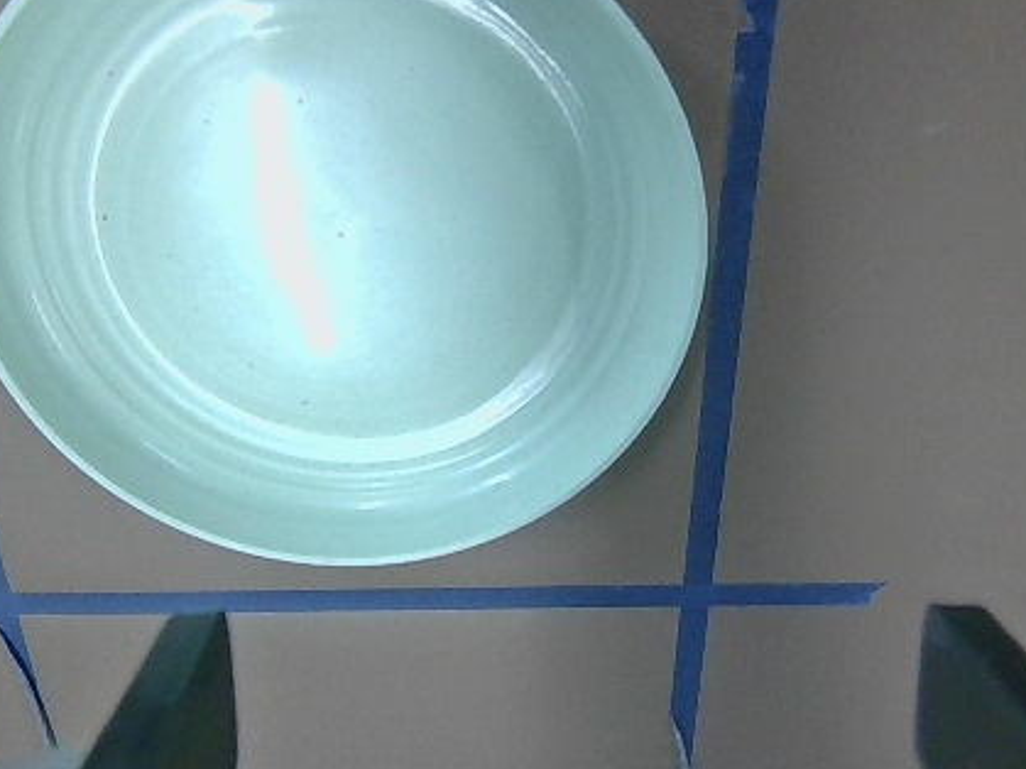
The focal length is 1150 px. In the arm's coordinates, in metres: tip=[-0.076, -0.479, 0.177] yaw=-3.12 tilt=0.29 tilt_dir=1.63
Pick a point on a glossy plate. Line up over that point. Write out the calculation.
Glossy plate: pixel (329, 204)
Going straight down, the gripper lands at: (537, 199)
Error right in the picture ~ -0.057 m
Error up in the picture ~ -0.001 m
Picture right, in the arm's axes = (cos(yaw), sin(yaw)) = (cos(-3.12), sin(-3.12)) = (-1.000, -0.022)
Picture up, in the arm's axes = (-sin(yaw), cos(yaw)) = (0.022, -1.000)
Move = error right * picture right + error up * picture up = -0.057 * (-1.000, -0.022) + (-0.001) * (0.022, -1.000) = (0.057, 0.002) m
Goal = tip + move = (-0.076, -0.479) + (0.057, 0.002) = (-0.019, -0.477) m
Length of the move = sqrt(0.057**2 + 0.002**2) = 0.057 m
Already lined up (within 0.02 m)? 0.057 >= 0.02, so no
